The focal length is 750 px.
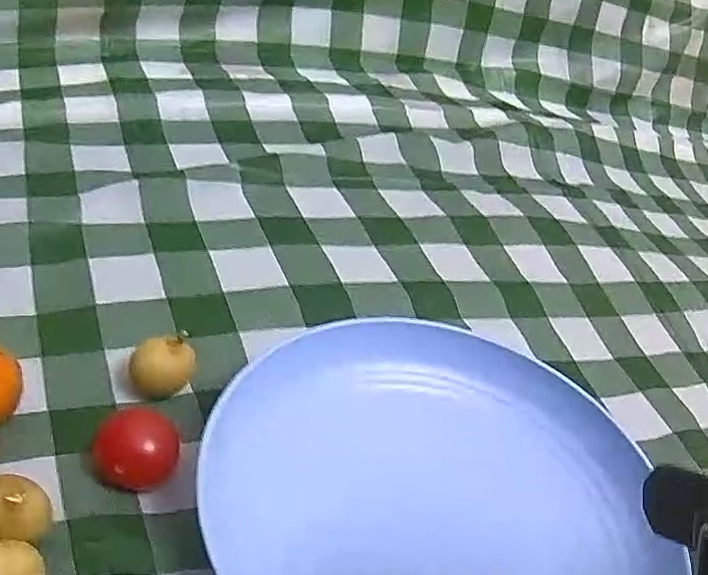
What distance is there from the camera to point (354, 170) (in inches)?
19.04

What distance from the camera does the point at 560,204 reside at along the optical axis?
20.96 inches

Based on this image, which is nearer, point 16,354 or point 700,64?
point 16,354

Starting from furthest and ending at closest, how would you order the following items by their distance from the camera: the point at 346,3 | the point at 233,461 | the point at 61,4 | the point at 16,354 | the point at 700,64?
the point at 700,64 → the point at 346,3 → the point at 61,4 → the point at 16,354 → the point at 233,461

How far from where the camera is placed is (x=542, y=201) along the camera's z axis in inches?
20.82

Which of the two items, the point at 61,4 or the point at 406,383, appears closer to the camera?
the point at 406,383

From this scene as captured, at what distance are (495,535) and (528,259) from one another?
0.709 feet

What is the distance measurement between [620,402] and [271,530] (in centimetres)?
22.2

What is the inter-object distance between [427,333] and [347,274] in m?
0.07

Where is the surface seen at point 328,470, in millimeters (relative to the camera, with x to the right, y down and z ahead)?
(-9, 71, 285)

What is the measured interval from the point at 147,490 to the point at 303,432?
2.66 inches

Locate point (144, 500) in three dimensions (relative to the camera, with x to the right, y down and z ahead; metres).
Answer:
(-0.076, 0.077, 0.257)

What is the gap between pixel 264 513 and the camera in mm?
259

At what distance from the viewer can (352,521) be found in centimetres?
27.1

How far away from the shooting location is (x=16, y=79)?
48.3 centimetres

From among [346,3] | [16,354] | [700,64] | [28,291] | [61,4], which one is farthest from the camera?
[700,64]

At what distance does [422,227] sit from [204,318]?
0.537 feet

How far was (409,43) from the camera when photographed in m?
0.64

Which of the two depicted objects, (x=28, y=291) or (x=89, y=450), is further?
(x=28, y=291)

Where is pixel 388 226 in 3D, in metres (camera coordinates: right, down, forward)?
(0.021, -0.037, 0.444)

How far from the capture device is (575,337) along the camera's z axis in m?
0.42

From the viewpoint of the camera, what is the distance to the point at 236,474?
259mm

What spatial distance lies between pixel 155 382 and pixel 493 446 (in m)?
0.15
